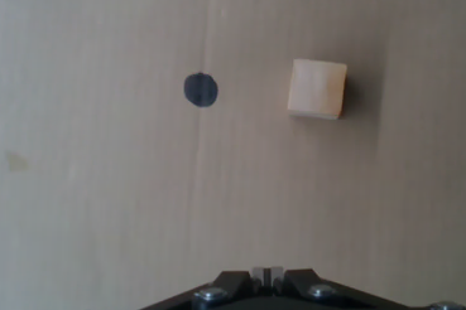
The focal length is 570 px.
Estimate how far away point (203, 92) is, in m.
0.347
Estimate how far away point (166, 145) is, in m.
0.345
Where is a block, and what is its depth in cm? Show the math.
Pixel: (316, 90)
Opposite edges: (313, 116), (320, 61)
Size in the image = √((320 - 313)² + (116 - 61)²) = 55 px
True size ≈ 3.1 cm
Distance = focal length × true size / size in the image = 570 × 3.1 / 55 = 32.1 cm
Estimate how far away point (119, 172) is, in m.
0.344
